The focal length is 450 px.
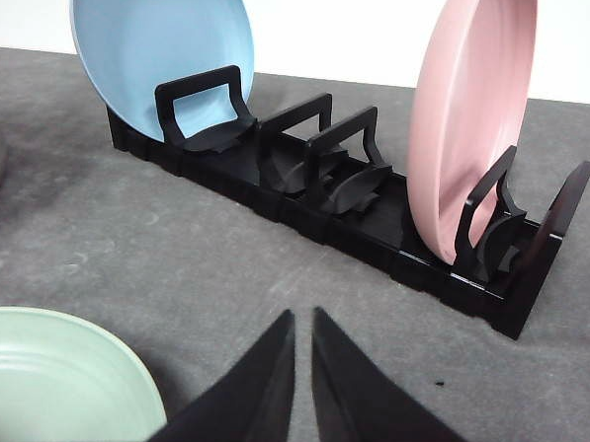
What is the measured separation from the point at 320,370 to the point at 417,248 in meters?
0.232

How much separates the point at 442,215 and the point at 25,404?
270mm

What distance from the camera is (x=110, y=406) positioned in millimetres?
212

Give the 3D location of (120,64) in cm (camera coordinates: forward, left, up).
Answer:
(40.4, 15.7, 14.1)

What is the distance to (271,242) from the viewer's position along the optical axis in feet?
1.122

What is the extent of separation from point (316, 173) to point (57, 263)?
0.625 feet

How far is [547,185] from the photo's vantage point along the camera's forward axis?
0.439 meters

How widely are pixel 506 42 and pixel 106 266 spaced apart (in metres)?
0.333

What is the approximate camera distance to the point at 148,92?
0.428 m

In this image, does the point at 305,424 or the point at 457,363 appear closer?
the point at 305,424

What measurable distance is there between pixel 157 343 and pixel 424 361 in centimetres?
15.3

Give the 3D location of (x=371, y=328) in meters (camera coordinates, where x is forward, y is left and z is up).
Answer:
(0.276, -0.047, -0.066)

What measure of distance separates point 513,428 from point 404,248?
128mm

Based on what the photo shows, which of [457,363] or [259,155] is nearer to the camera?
[457,363]

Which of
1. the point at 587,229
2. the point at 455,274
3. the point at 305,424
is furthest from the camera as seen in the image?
the point at 587,229

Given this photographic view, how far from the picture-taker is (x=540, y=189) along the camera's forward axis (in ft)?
1.420

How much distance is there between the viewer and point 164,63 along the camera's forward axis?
0.440 m

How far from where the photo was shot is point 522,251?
33.8cm

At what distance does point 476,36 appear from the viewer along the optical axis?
311mm

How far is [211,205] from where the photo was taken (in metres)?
0.379

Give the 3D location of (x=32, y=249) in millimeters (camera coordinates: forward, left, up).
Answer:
(320, 185, -20)

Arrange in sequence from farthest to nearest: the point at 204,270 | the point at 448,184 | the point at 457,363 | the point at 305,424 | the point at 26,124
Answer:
the point at 26,124, the point at 448,184, the point at 204,270, the point at 457,363, the point at 305,424

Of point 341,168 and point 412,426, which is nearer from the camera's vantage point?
point 412,426
